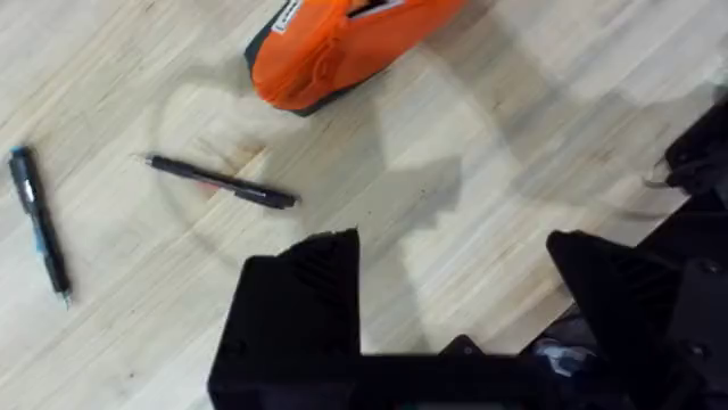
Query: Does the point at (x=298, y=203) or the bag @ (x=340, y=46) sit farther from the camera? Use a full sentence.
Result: Of the point at (x=298, y=203) and the bag @ (x=340, y=46), the camera is farther from the point at (x=298, y=203).
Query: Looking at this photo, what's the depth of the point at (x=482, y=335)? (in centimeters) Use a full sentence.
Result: In this image, the depth of the point at (x=482, y=335) is roughly 46.5 cm.
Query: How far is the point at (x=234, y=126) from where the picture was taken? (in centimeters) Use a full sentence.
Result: In camera coordinates, the point at (x=234, y=126) has a depth of 37.4 cm.
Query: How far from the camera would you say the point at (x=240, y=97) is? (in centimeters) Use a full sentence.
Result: The camera is separated from the point at (x=240, y=97) by 37.0 cm.
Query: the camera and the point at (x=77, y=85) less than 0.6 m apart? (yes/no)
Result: yes
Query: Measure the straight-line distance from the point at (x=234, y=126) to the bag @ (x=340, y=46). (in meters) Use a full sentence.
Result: The 3D distance between the point at (x=234, y=126) and the bag @ (x=340, y=46) comes to 0.133 m.
